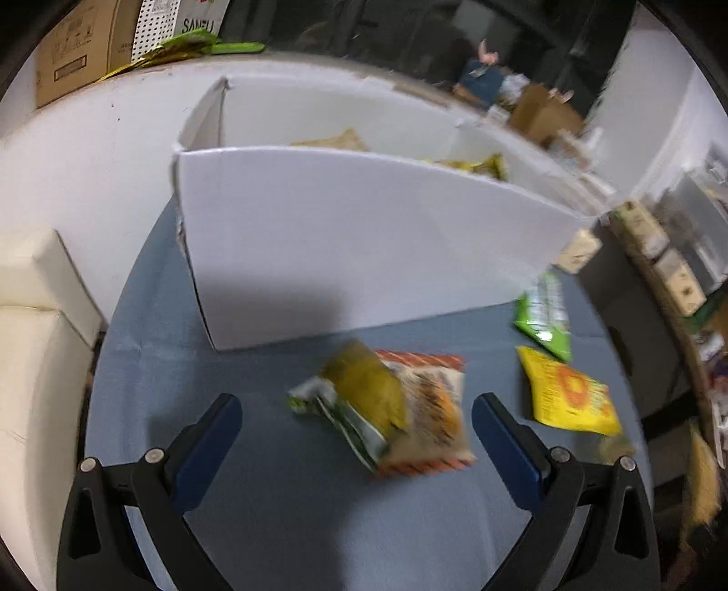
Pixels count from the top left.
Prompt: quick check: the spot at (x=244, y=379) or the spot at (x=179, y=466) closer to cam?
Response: spot at (x=179, y=466)

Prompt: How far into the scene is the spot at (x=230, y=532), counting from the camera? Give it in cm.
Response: 9.6

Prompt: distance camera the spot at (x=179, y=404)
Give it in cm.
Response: 12.7

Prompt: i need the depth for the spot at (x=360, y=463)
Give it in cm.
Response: 13.8

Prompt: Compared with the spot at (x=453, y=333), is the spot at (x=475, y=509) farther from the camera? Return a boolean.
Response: False

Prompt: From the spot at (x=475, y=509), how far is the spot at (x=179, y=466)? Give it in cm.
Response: 16.5

